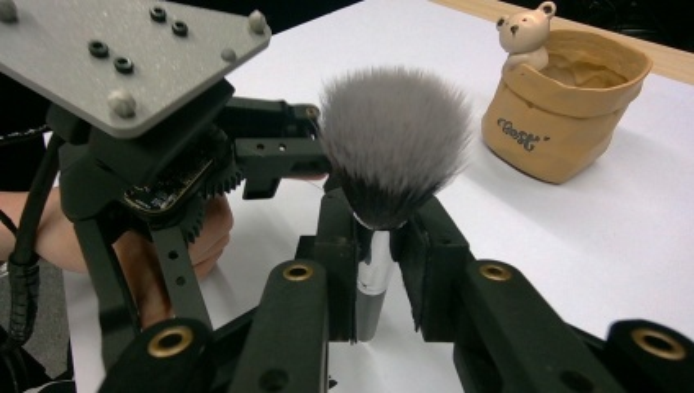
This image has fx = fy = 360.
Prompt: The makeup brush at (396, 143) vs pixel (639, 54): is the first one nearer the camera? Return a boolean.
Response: True

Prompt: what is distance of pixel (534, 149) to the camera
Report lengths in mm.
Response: 237 mm.

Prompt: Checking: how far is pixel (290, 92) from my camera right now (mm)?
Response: 373 mm.

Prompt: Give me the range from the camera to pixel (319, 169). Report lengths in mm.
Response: 179 mm.

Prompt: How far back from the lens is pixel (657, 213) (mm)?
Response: 224 mm.

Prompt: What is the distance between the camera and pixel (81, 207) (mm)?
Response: 123 mm.

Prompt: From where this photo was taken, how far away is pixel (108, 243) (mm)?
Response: 124 mm.

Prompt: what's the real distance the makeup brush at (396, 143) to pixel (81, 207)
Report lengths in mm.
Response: 119 mm.

